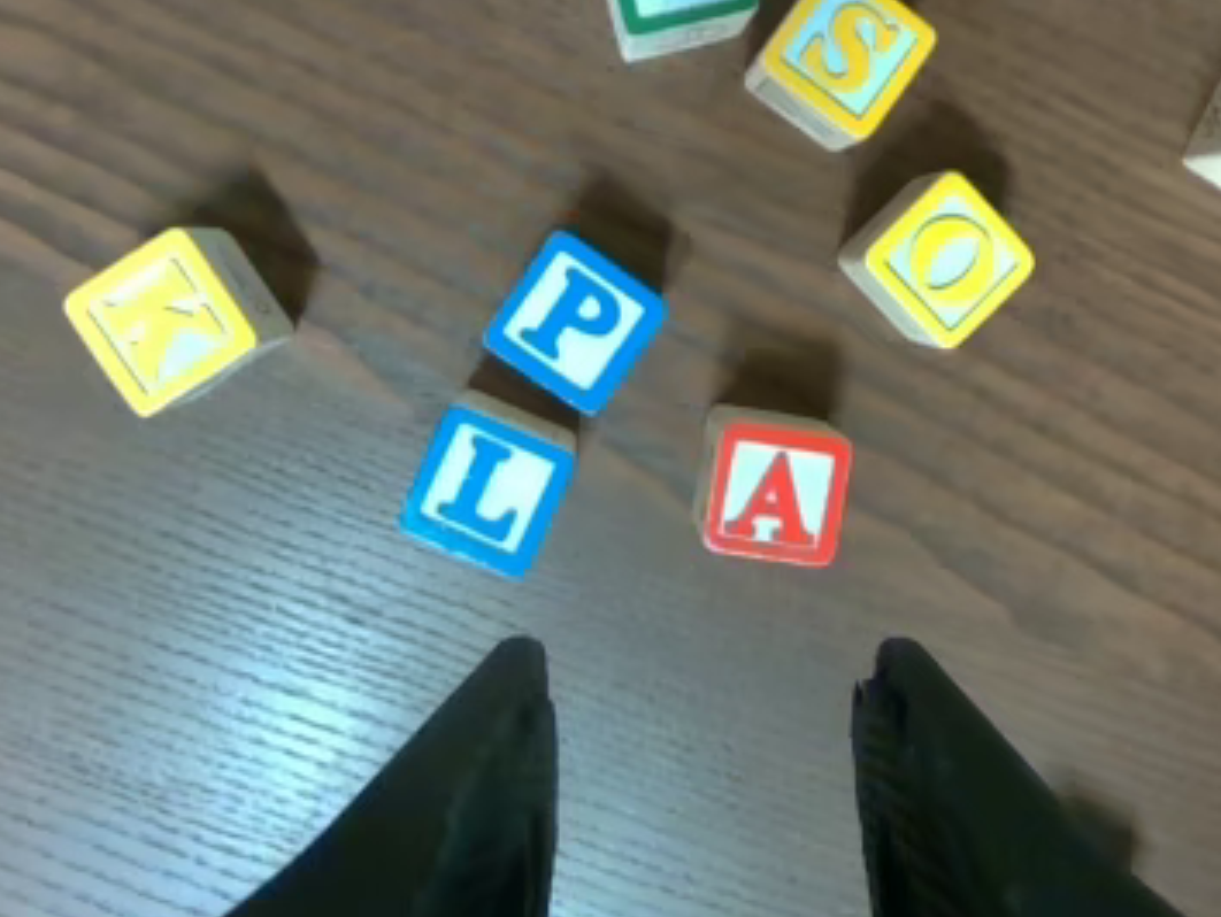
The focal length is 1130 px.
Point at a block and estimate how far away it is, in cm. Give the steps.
Position in the image: (181, 318)
Endpoints: (135, 253), (219, 379)
Size in pixels = √((219 - 135)² + (379 - 253)²) = 151 px
Physical size ≈ 3.1 cm
Distance from the camera = focal length · physical size / size in pixels = 1130 · 3.1 / 151 = 23.2 cm
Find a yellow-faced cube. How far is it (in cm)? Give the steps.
Position in the image: (939, 260)
Endpoints: (885, 310), (994, 210)
Size in pixels = √((994 - 885)² + (310 - 210)²) = 148 px
Physical size ≈ 3.3 cm
Distance from the camera = focal length · physical size / size in pixels = 1130 · 3.3 / 148 = 25.2 cm
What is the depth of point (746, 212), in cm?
27.5
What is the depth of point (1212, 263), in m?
0.286
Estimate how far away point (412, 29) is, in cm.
26.5
